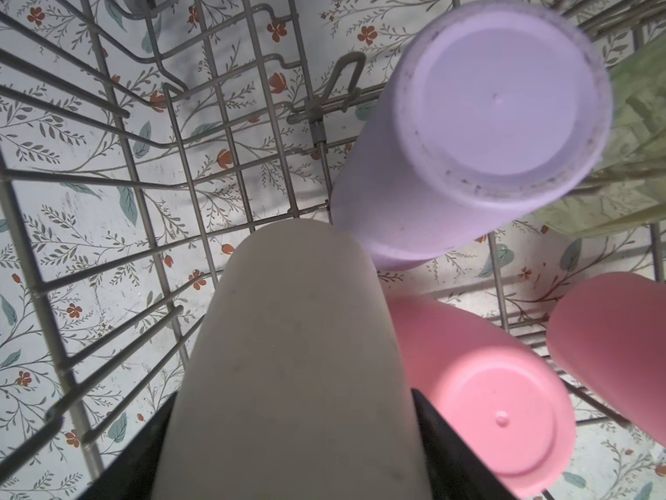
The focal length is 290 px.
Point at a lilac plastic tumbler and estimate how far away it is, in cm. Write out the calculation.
Position in the image: (482, 137)
Endpoints: (416, 35), (506, 222)
Apparent span = sqrt((506 - 416)**2 + (222 - 35)**2) = 208 px
Actual span ~ 5.7 cm
Depth = focal length * actual span / apparent span = 290 * 5.7 / 208 = 7.9 cm
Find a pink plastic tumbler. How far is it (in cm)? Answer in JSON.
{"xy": [496, 393], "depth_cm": 11.7}
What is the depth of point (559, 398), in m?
0.12
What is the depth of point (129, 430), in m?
0.28
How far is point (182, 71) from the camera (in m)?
0.25
